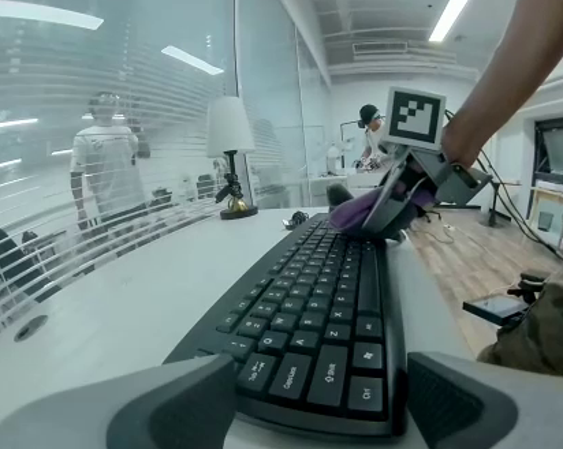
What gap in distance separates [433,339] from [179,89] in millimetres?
898

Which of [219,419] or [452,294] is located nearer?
[219,419]

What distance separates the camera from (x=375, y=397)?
0.07 m

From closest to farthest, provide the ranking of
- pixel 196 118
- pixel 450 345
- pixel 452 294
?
pixel 450 345 → pixel 196 118 → pixel 452 294

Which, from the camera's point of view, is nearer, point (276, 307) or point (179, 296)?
point (276, 307)

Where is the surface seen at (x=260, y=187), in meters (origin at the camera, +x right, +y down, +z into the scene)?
(-0.119, -0.206, 1.173)

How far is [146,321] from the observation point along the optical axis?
7.60 inches

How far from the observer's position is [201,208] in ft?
2.46

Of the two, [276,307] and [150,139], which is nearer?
[276,307]

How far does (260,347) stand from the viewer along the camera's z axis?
0.11 m

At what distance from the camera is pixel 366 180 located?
168.7 cm

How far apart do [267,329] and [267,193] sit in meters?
1.15

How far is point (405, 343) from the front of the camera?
10.9cm

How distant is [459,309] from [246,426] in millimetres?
1483

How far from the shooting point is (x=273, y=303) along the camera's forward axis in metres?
0.15

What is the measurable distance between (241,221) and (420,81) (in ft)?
14.61

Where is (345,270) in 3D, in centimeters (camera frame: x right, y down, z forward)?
(6.2, 4.5, 19.2)

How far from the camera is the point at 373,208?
25.4 centimetres

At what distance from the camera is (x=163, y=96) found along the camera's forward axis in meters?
0.59

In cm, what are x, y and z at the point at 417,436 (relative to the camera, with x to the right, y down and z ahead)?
(6.3, 10.5, 5.5)

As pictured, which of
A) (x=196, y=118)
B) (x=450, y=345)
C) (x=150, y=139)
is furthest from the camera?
(x=196, y=118)

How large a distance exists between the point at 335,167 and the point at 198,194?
2.02m

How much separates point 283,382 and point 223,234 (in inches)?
17.81
